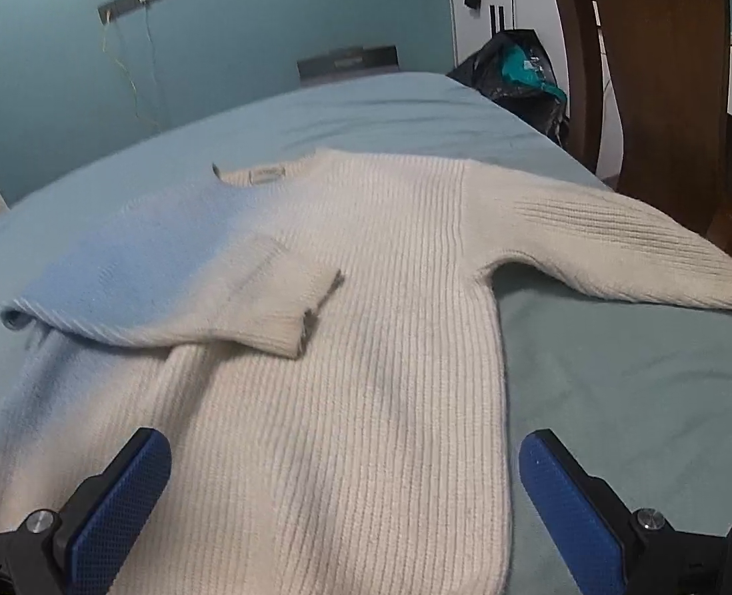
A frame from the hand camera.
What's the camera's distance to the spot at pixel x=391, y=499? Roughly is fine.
226 mm

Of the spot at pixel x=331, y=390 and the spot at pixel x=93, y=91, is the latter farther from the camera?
Yes

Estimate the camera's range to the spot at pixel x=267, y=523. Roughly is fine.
219 mm

